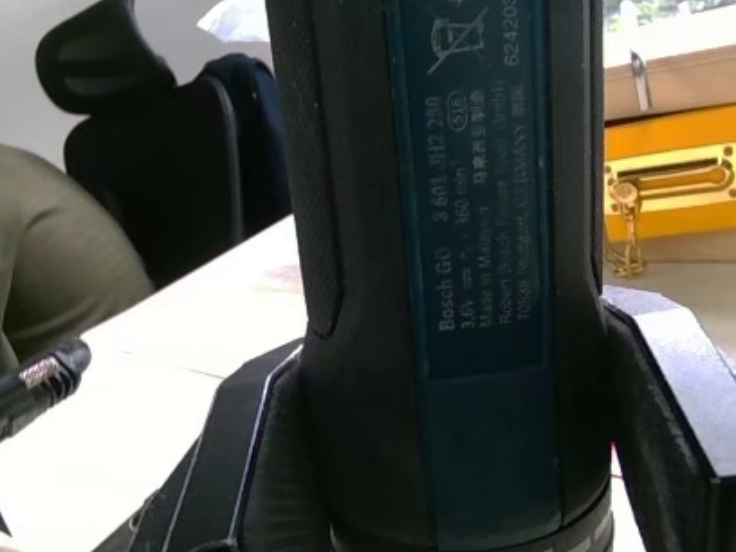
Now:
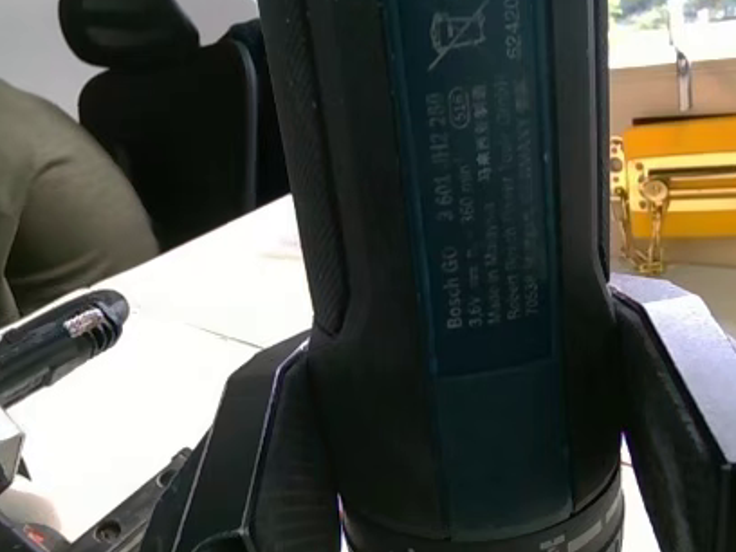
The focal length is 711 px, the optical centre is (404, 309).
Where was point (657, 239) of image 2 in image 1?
[633, 240]
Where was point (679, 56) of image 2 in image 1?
[633, 57]
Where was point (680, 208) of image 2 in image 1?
[653, 207]
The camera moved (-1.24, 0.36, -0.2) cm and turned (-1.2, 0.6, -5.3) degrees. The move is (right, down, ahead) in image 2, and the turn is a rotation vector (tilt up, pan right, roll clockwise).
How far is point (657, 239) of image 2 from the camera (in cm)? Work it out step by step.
Same point in image 1: (633, 240)
Lens distortion: small
Without the rotation = (633, 240) rotated by (1.2, -0.6, 5.3) degrees = (631, 246)
Parallax in x = 631 - 657 = -26 px
Pixels from centre = 631 - 404 = 227 px
Depth = (focal length × move right - pixels from centre × move ahead) / parallax = (711 × (-1.24) - 227 × (-0.2)) / (-26) = (-881.64 - (-45.4)) / (-26) = -836.24 / (-26) = 32.2 cm
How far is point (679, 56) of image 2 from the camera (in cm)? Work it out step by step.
Same point in image 1: (633, 57)
Lens distortion: small
Without the rotation = (633, 57) rotated by (1.2, -0.6, 5.3) degrees = (650, 63)
Parallax in x = 650 - 679 = -29 px
Pixels from centre = 650 - 404 = 246 px
Depth = (focal length × move right - pixels from centre × move ahead) / parallax = (711 × (-1.24) - 246 × (-0.2)) / (-29) = (-881.64 - (-49.2)) / (-29) = -832.44 / (-29) = 28.7 cm
